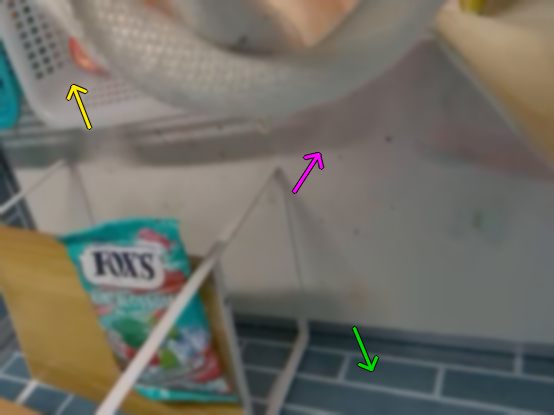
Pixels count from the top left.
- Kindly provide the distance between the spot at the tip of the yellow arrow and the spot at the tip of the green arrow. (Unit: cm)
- 41.1 centimeters
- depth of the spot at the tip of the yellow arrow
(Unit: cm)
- 56.3 centimeters
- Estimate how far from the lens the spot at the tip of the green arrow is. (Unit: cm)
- 66.3 centimeters
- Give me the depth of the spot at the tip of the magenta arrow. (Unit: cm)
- 58.8 centimeters
